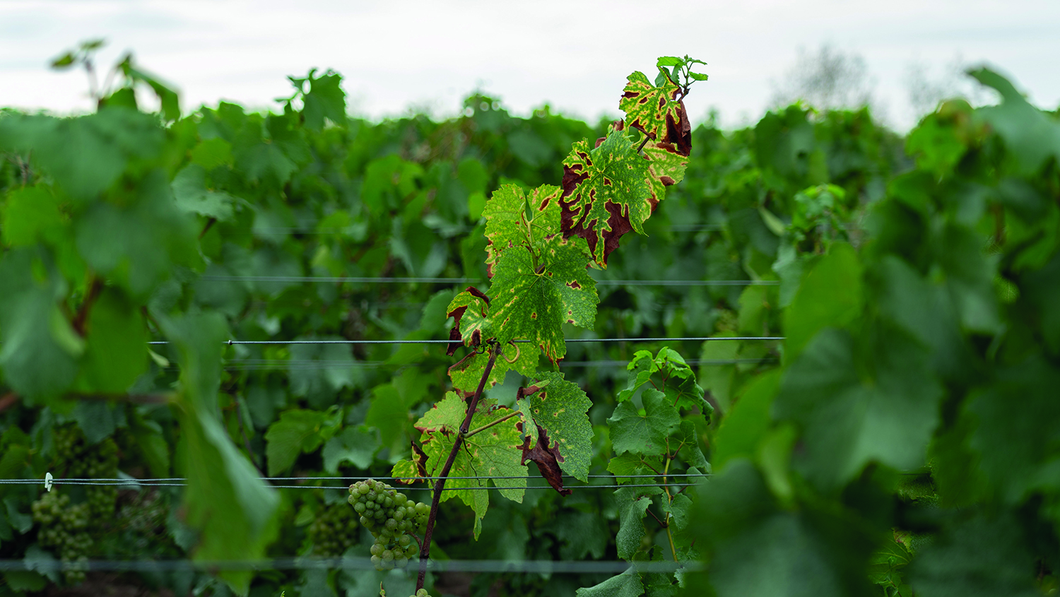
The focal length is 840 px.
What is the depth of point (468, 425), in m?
1.056
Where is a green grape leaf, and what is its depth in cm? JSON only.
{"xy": [860, 404], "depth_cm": 62.1}
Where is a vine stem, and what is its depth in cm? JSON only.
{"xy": [449, 465], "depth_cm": 104.6}
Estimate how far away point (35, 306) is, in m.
0.664
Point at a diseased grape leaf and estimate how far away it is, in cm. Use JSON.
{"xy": [474, 452], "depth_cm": 106.1}
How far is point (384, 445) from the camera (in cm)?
158.3
